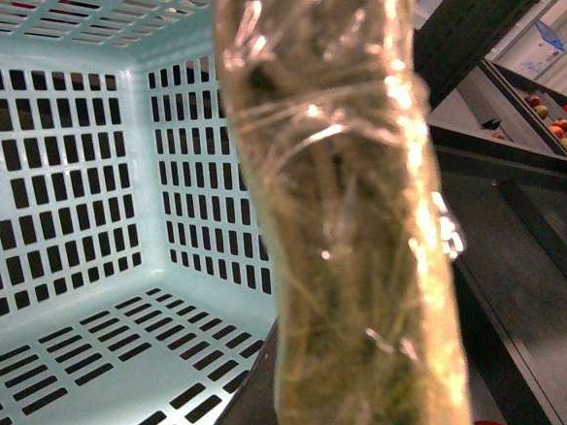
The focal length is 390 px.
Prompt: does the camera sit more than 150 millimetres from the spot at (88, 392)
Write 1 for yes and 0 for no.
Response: 1

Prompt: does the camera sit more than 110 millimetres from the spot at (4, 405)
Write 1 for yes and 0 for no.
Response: 1

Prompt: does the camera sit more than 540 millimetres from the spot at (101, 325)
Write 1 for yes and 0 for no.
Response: 0

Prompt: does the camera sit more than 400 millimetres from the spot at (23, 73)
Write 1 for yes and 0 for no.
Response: 0

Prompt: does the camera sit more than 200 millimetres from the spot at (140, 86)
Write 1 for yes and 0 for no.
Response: 1

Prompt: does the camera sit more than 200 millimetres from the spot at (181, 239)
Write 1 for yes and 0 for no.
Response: 1

